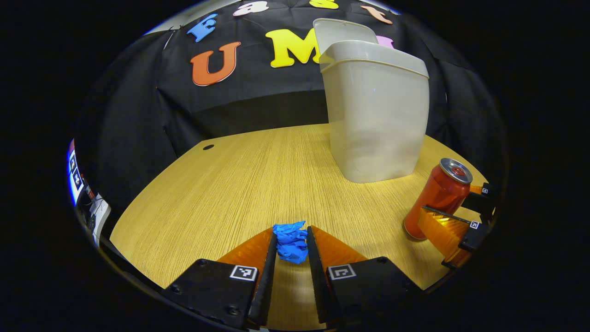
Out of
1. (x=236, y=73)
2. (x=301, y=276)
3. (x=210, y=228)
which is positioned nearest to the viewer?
(x=301, y=276)

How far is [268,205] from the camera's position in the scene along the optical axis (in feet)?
0.760

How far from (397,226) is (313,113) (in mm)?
596

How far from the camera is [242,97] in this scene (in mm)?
560

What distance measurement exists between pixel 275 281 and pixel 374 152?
25.6 cm

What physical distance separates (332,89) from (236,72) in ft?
1.797

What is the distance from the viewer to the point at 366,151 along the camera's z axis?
0.220 meters

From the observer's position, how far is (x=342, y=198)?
22.8 cm

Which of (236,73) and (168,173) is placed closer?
(168,173)

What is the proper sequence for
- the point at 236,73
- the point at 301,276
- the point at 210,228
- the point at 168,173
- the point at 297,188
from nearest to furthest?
the point at 301,276 → the point at 210,228 → the point at 297,188 → the point at 168,173 → the point at 236,73

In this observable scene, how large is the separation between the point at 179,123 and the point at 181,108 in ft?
0.329

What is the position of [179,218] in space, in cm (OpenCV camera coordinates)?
(-22.1, 10.6, 20.8)

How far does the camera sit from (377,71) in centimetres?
13.7

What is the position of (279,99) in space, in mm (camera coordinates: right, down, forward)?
(-60, -352, 574)

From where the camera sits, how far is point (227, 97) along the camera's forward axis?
0.553 meters

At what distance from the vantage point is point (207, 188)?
0.288m

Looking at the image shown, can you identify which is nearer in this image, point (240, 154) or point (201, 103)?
point (240, 154)

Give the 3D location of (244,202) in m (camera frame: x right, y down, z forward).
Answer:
(-0.086, 0.063, 0.244)

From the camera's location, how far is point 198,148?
562 millimetres

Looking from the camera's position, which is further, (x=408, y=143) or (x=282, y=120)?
(x=282, y=120)

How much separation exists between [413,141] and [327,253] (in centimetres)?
26.1

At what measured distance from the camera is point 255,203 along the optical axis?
23.9 cm

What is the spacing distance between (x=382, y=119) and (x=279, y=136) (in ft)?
1.345
